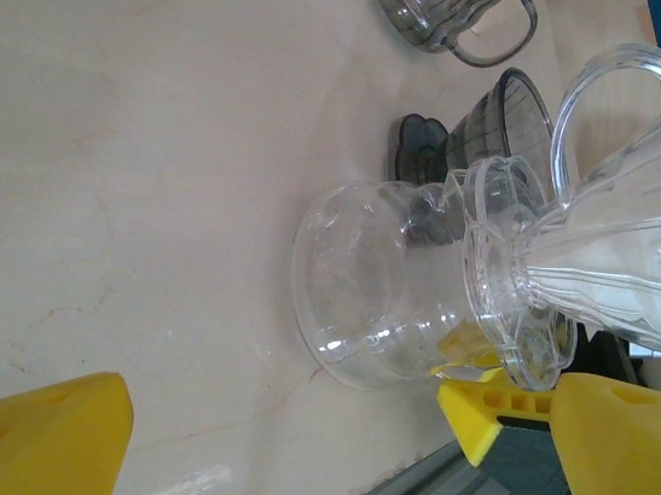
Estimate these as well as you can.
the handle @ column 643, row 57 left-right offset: right by 86 millimeters
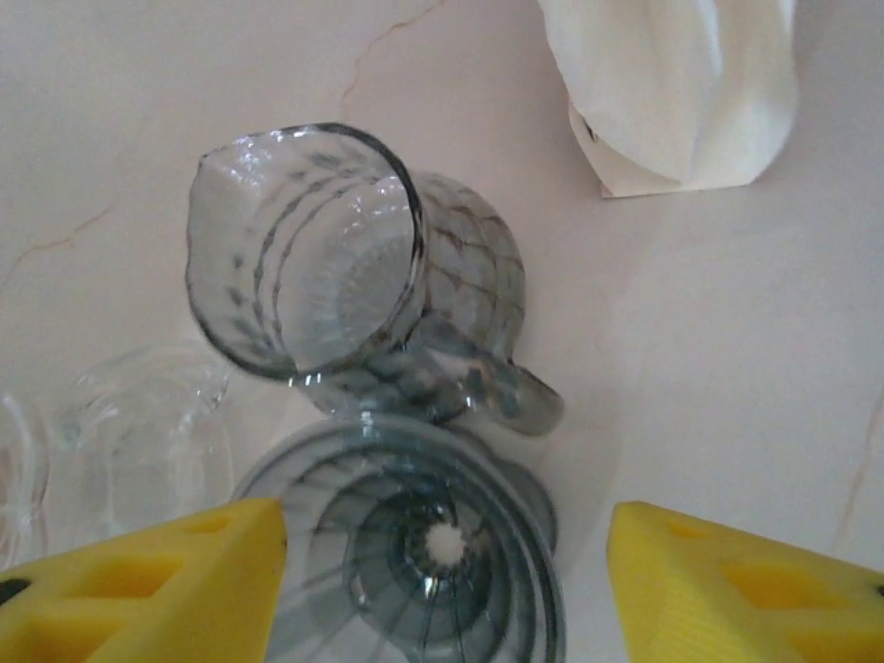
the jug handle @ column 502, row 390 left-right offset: right by 15 millimeters
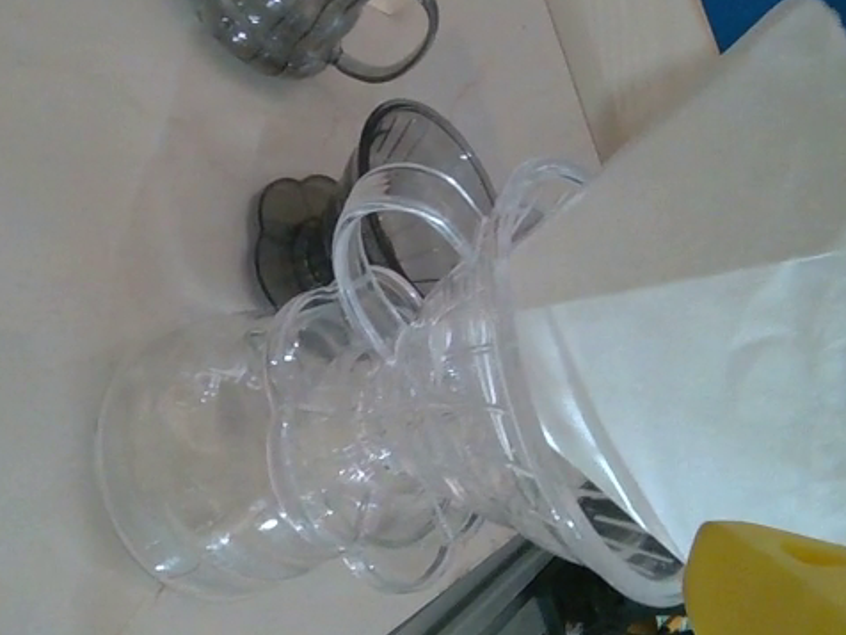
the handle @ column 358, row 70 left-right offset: right by 14 millimeters
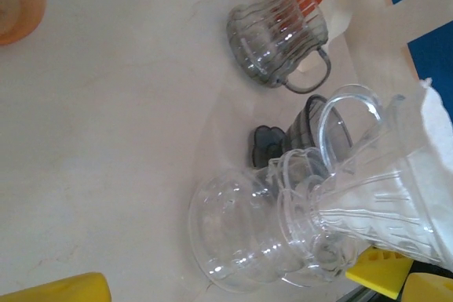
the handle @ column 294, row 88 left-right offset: right by 53 millimeters
